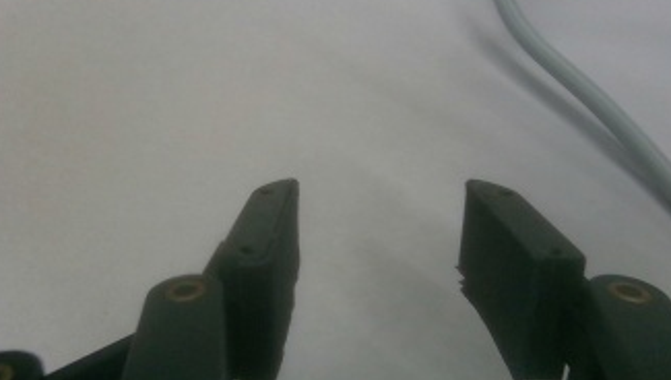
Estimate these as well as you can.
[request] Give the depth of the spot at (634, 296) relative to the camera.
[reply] 6.7 centimeters
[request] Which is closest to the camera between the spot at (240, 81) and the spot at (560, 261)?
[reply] the spot at (560, 261)
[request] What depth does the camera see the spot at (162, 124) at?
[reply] 18.2 centimeters
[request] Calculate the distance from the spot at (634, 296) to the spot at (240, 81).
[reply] 15.8 centimeters
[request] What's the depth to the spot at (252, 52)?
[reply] 19.1 centimeters
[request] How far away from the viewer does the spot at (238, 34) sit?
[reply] 19.6 centimeters
